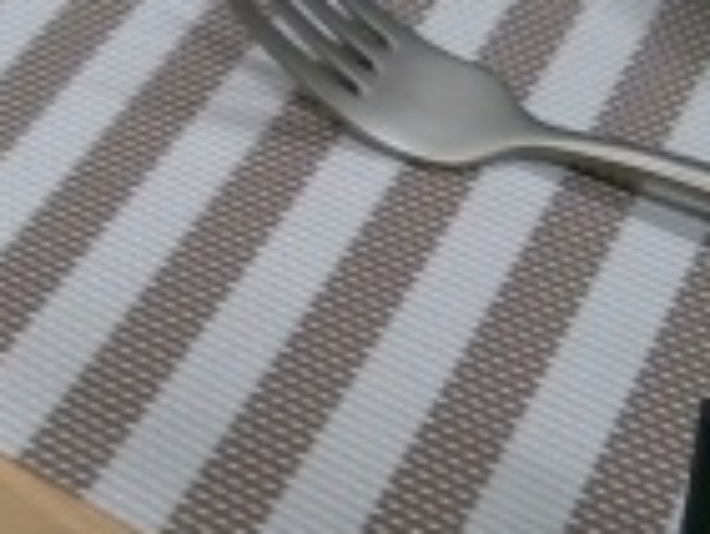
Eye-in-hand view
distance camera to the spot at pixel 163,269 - 16.6 centimetres
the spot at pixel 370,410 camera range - 15.6 centimetres
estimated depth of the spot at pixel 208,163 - 17.8 centimetres
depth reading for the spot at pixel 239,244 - 17.0 centimetres
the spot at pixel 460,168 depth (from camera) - 18.2 centimetres
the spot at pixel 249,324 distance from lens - 16.2 centimetres
